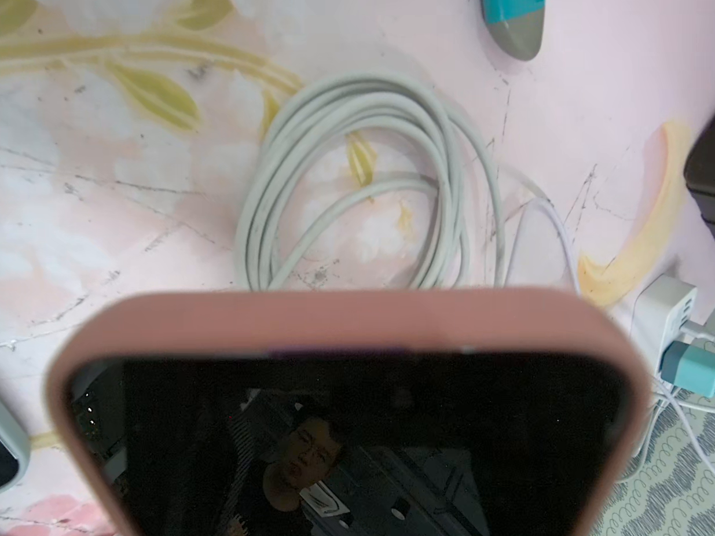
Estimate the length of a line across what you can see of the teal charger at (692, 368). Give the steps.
Actual size: about 4.5 cm
Opposite edges: (686, 390), (699, 347)
Size in the image = sqrt((699 - 686)^2 + (390 - 347)^2) = 45 px
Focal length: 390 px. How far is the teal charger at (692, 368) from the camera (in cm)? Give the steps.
Depth = focal length * actual size / size in the image = 390 * 4.5 / 45 = 39.0 cm
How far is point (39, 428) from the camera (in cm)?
15.9
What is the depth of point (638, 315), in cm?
41.0
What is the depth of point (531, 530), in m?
0.065
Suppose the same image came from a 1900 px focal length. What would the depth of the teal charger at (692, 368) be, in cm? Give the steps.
Depth = focal length * actual size / size in the image = 1900 * 4.5 / 45 = 190.0 cm
